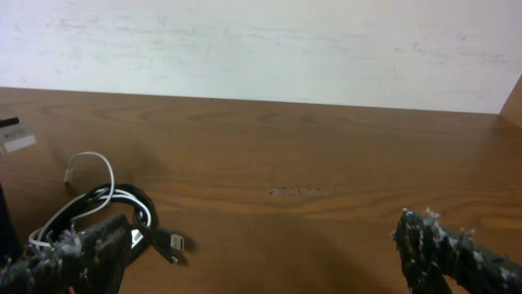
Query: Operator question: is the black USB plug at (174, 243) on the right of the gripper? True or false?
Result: false
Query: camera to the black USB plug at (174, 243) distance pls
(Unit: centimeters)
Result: 25.2 centimetres
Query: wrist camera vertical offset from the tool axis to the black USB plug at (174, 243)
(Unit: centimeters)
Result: down by 11.9 centimetres
